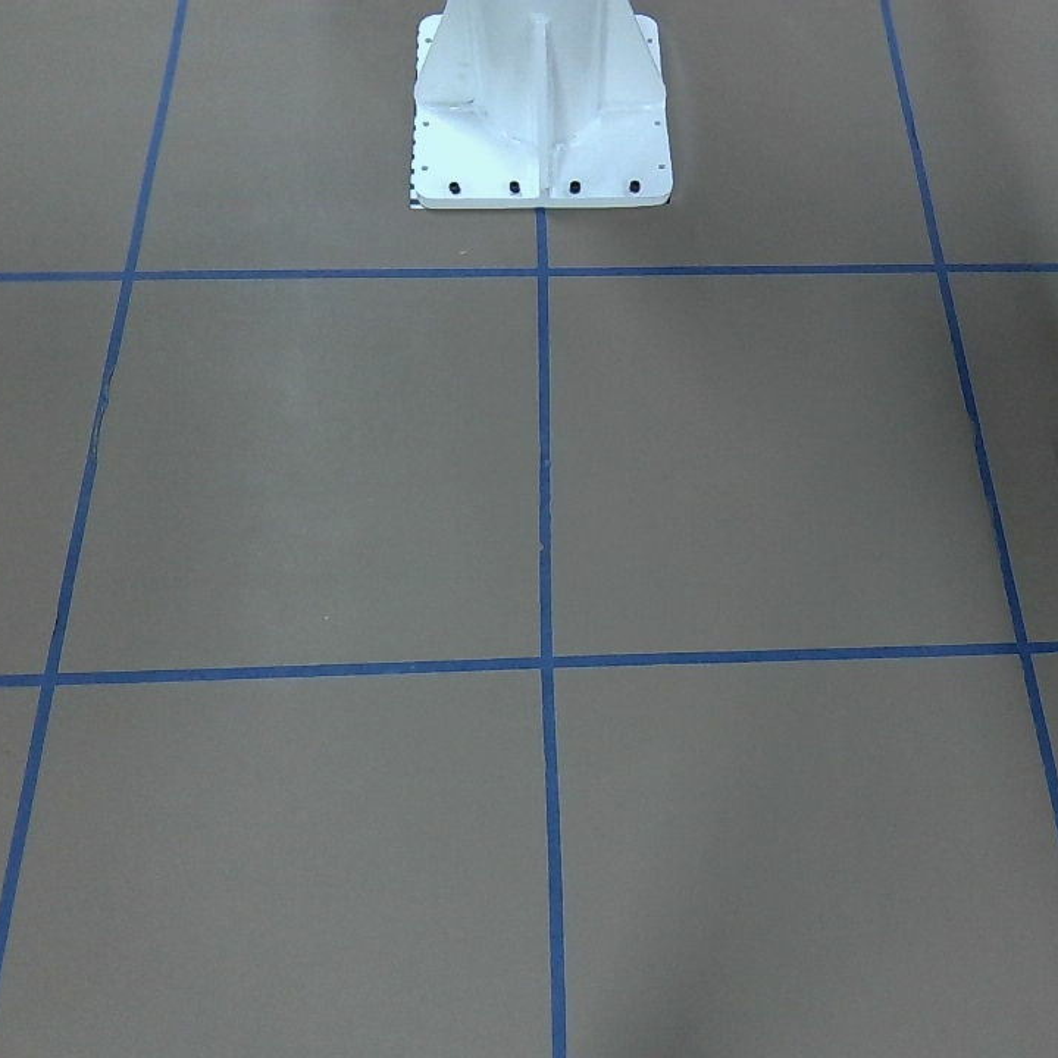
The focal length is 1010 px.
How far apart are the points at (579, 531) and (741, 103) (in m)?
0.543
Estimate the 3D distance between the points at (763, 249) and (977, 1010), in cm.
70.6
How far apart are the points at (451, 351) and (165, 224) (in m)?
0.322
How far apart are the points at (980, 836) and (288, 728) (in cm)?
55.1
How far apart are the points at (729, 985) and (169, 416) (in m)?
0.673
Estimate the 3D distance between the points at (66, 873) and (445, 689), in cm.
30.4
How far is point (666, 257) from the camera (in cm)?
101.0
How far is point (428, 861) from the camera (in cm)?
76.9
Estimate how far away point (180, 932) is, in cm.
73.9
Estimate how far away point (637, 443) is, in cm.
92.0
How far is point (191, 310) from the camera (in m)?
0.961
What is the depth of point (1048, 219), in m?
1.059
